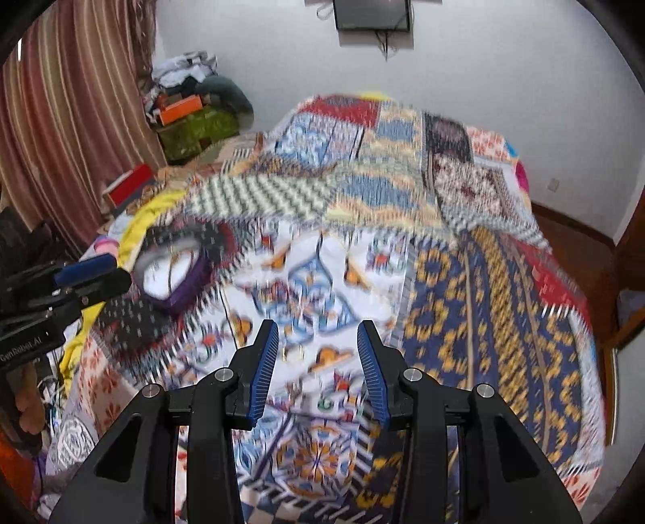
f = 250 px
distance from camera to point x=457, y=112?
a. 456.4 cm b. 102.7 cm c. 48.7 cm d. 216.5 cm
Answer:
b
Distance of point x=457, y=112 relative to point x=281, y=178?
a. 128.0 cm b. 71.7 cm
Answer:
a
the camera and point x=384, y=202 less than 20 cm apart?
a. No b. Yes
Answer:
a
